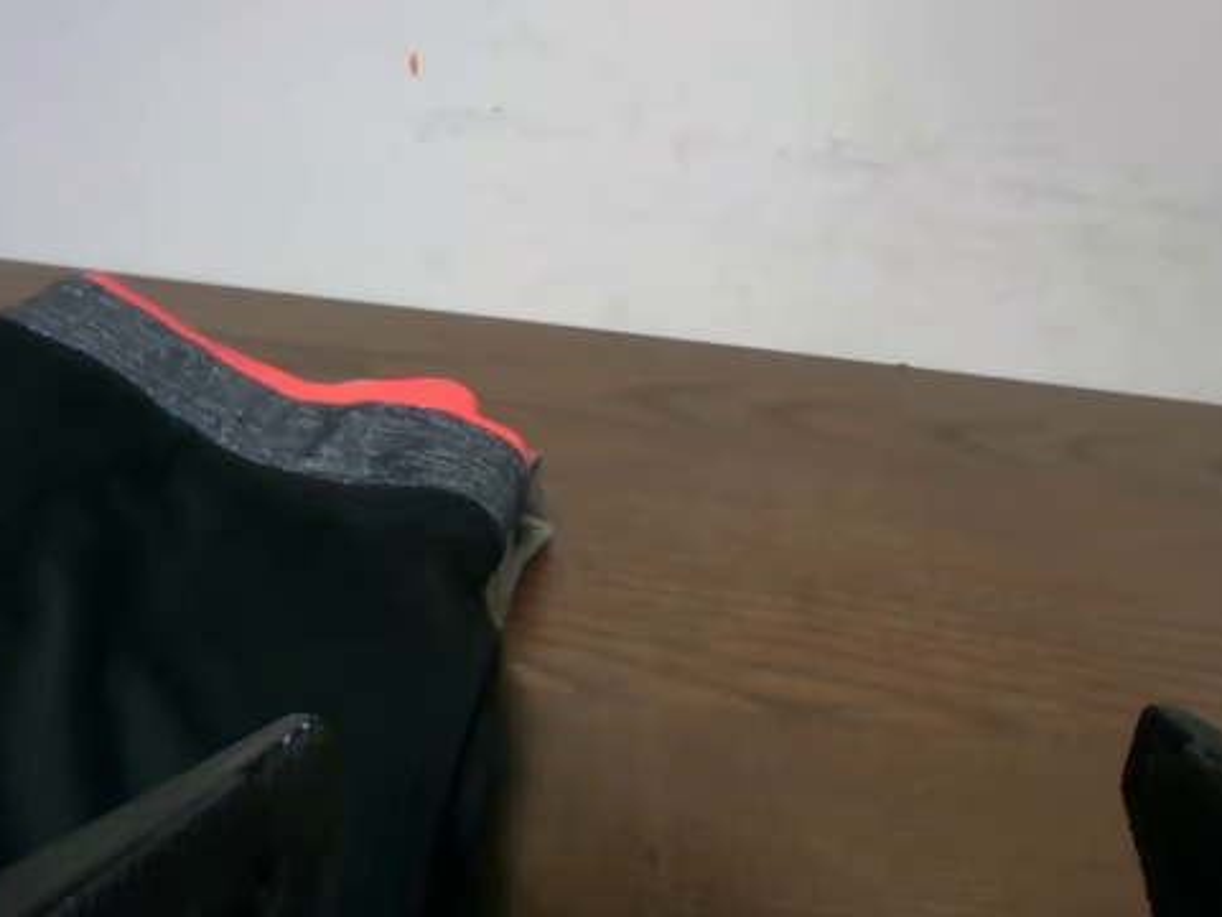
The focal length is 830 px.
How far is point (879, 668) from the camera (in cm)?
35.1
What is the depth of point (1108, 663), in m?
0.371
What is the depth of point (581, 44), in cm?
52.0
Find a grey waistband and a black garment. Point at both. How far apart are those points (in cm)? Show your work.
Grey waistband: pixel (367, 441), depth: about 27.4 cm
Black garment: pixel (176, 584), depth: about 21.2 cm
Difference across the image: about 4.5 cm
Depth difference = 27.4 - 21.2 = 6.2 cm
Distance = sqrt(difference across the image^2 + depth difference^2) = sqrt(4.5^2 + 6.2^2) = 7.7 cm
